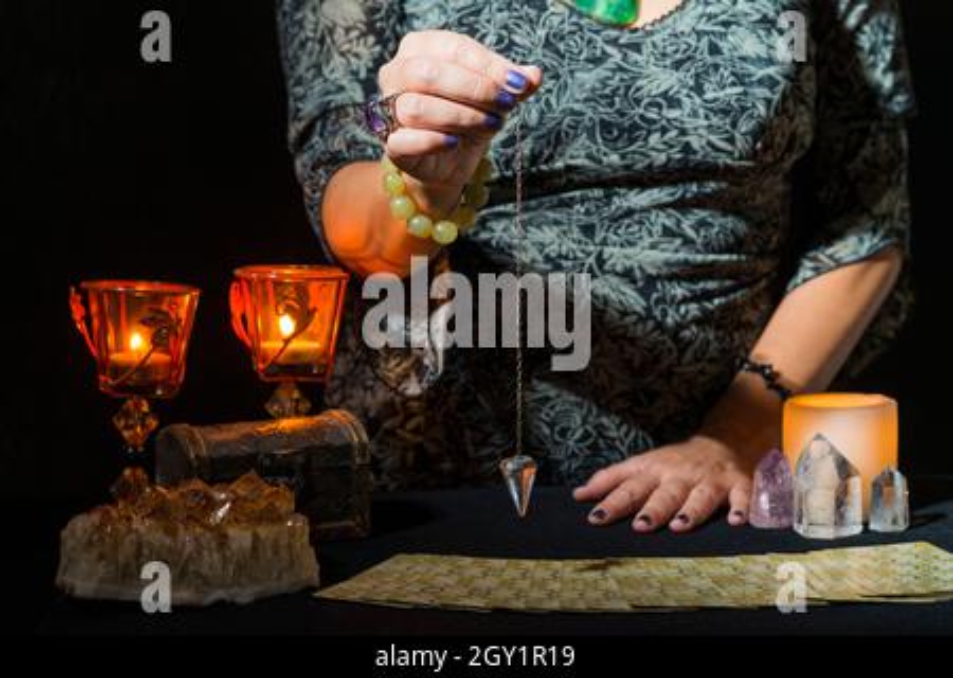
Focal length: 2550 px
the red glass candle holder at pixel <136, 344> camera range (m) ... 1.6
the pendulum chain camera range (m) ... 1.9
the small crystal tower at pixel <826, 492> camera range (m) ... 1.7
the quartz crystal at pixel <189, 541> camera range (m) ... 1.5
